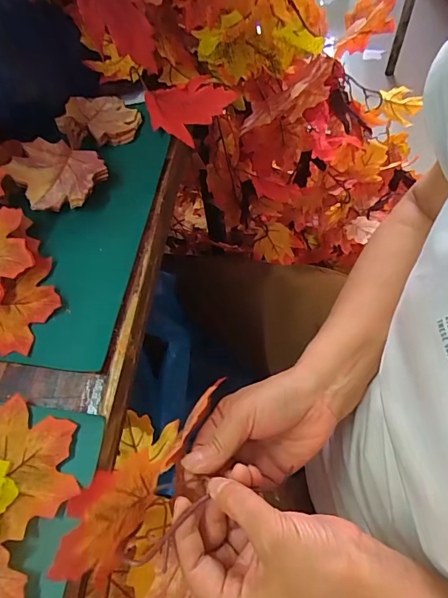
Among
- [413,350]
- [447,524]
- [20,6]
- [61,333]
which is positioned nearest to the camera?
[447,524]

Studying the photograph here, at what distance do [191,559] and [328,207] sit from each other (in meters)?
0.648

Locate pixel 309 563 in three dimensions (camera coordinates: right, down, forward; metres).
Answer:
(0.048, 0.149, 0.233)

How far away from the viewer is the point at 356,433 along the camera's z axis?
13.41 inches

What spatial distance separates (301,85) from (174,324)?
1.225ft

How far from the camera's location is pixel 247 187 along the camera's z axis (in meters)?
0.691

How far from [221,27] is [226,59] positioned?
32 millimetres

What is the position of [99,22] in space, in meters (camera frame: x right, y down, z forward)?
(-0.126, -0.281, 0.422)

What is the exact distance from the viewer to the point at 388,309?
0.338 m

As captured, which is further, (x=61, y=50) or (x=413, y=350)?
(x=61, y=50)

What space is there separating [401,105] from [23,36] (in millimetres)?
565

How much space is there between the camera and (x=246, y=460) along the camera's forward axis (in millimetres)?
332

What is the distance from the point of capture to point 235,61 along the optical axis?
1.635 feet

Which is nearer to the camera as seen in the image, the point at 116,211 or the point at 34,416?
the point at 34,416

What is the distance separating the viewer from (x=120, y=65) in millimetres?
486

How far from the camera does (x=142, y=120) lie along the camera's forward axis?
455 millimetres

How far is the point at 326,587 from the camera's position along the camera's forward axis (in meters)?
0.232

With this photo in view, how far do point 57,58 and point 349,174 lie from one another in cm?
46.2

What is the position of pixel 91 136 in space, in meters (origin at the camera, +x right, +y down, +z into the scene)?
(-0.137, -0.168, 0.429)

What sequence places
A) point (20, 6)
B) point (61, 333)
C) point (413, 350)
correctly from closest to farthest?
1. point (413, 350)
2. point (61, 333)
3. point (20, 6)

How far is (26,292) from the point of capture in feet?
1.205

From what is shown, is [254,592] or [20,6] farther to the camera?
[20,6]

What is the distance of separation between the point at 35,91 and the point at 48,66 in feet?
0.105
